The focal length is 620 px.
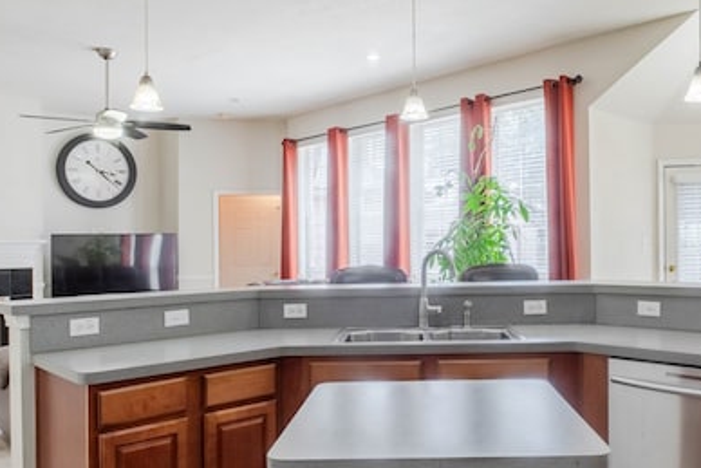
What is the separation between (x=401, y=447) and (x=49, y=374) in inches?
72.2

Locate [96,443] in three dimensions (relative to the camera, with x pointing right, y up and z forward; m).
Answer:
(-0.88, -0.74, 2.28)

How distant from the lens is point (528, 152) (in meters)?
5.66

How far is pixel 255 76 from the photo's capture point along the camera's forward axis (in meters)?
6.40

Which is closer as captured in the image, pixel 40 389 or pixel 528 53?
pixel 40 389

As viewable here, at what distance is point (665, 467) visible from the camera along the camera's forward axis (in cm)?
229

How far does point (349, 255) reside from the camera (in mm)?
7460

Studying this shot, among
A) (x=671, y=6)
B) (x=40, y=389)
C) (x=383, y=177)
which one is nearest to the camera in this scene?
(x=40, y=389)

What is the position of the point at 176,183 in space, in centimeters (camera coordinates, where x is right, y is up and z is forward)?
(-222, 65, 830)

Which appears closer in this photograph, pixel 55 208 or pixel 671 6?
pixel 671 6

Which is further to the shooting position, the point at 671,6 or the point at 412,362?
the point at 671,6

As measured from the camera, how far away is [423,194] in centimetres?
659

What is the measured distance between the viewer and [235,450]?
8.50ft

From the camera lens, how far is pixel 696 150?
5.70 m

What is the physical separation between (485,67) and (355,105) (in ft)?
6.28

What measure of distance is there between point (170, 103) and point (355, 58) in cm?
284

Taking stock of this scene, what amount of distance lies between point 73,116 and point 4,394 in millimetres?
4734

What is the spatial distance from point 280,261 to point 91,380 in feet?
20.9

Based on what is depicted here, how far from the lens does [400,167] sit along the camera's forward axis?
6.55 meters

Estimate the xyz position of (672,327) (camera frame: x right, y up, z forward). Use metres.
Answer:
(1.54, -0.45, 2.84)

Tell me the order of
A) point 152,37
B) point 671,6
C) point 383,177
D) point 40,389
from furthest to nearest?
1. point 383,177
2. point 152,37
3. point 671,6
4. point 40,389

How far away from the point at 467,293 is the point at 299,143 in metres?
5.31

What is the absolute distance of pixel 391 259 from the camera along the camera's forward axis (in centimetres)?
660
